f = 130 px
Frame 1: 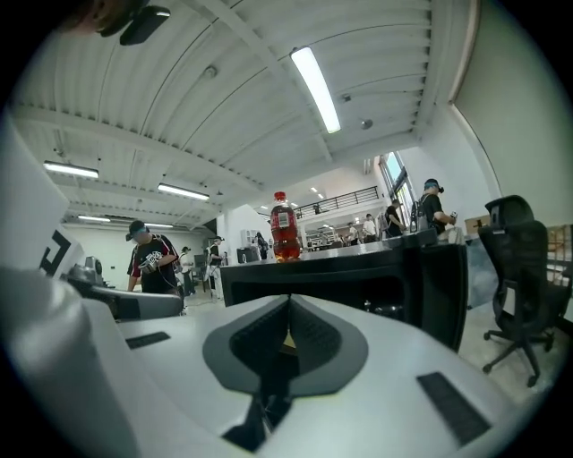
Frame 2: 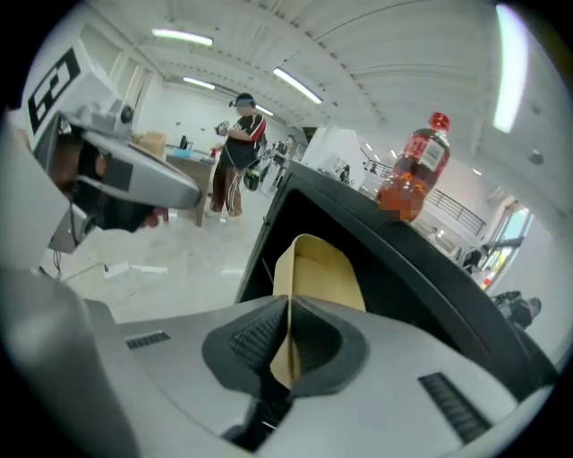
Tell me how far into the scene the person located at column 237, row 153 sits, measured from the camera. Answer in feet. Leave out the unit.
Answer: 4.8
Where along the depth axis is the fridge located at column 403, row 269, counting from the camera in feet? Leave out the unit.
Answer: 0.3
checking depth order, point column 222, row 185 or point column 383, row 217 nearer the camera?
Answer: point column 383, row 217
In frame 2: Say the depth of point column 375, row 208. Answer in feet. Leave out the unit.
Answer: 0.3
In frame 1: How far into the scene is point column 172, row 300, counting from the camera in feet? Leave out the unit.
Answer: 0.4
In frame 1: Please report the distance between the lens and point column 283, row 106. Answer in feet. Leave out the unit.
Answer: 4.7
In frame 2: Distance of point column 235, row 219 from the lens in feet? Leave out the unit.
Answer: 6.9
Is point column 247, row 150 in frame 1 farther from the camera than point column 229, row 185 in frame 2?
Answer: yep
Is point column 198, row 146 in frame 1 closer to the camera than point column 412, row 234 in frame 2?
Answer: nope
